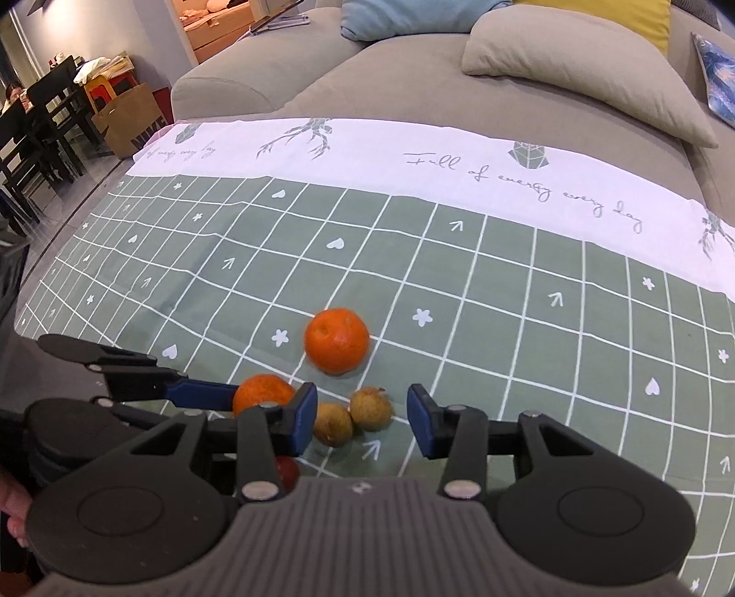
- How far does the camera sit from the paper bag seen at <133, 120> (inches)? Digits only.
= 49.5
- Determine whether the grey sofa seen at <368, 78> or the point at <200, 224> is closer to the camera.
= point at <200, 224>
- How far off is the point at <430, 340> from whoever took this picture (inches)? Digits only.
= 9.1
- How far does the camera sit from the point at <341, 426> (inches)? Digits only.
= 7.6
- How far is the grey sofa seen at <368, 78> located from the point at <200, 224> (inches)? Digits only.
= 15.1
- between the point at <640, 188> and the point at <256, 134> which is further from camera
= point at <256, 134>
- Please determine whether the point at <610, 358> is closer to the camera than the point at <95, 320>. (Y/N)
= Y
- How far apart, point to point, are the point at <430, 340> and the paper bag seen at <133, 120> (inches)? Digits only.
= 73.5
